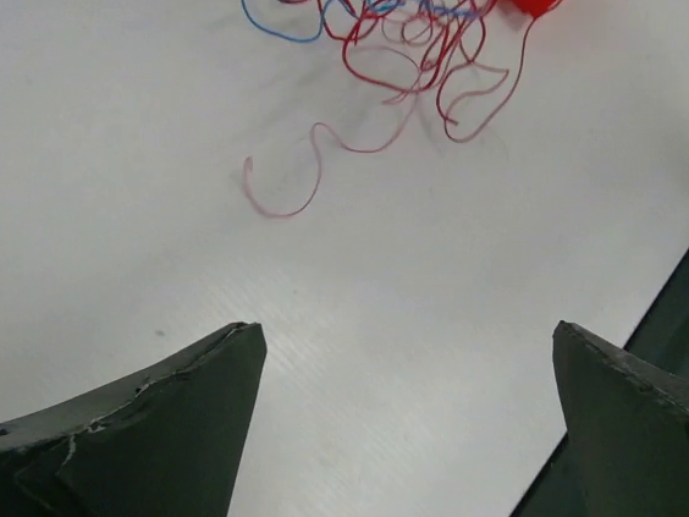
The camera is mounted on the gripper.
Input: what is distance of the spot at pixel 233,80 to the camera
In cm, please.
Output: About 38.8 centimeters.
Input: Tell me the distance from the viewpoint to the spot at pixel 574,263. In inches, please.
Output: About 18.2 inches.
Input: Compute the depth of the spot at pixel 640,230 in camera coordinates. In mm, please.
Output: About 503 millimeters.
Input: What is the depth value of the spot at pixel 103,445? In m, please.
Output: About 0.078 meters.
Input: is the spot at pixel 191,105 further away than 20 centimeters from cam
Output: Yes.
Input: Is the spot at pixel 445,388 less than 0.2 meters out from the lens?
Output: No.
